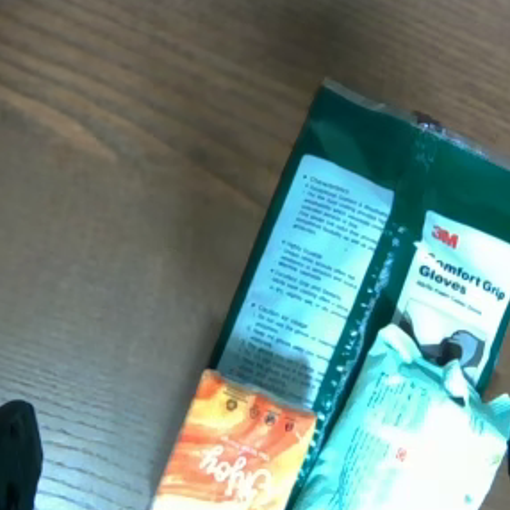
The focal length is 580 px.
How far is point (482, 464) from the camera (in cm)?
25.4
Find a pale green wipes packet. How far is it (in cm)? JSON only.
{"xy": [412, 455], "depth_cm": 24.7}
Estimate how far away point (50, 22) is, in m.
0.284
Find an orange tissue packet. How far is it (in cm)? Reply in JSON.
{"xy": [229, 477], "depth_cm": 23.2}
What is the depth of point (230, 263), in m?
0.284
